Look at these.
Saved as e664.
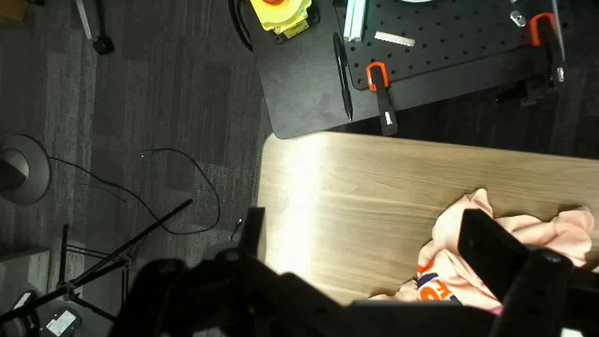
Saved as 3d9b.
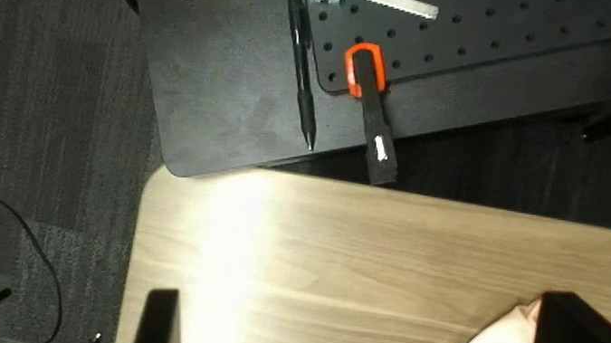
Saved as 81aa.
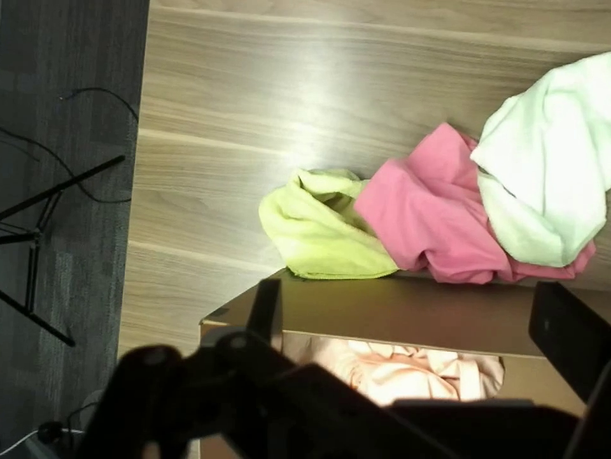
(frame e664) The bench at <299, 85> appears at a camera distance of 0.60 m.
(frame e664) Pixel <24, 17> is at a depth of 1.62 m.
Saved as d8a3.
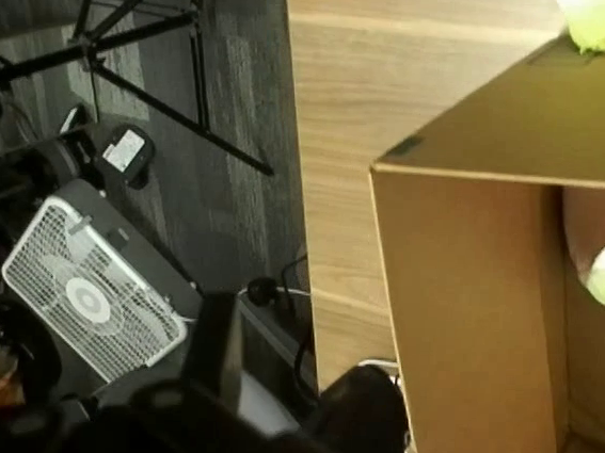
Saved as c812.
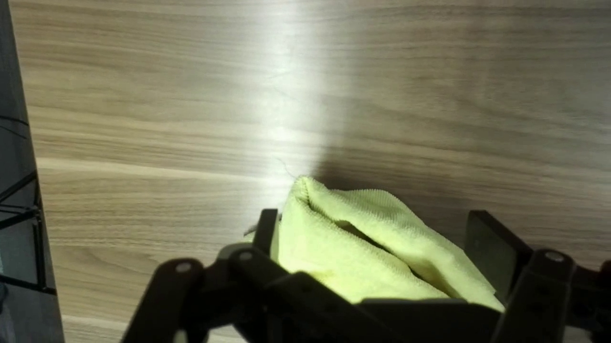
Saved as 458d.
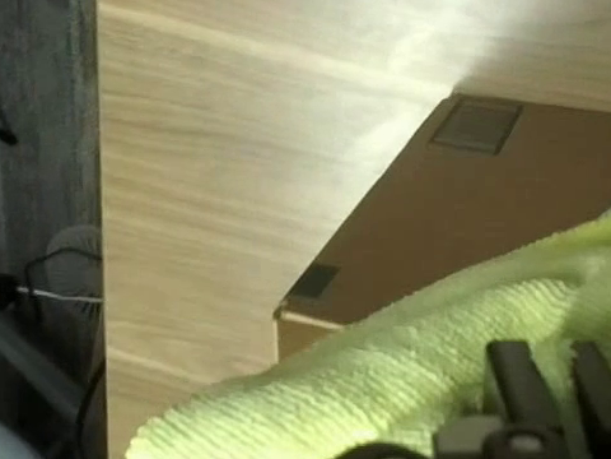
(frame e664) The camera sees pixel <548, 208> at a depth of 0.57 m.
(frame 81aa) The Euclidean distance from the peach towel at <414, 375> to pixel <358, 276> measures 0.14 m.
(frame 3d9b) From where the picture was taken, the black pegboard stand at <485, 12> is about 0.55 m away.
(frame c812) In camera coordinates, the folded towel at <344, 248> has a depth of 0.21 m.
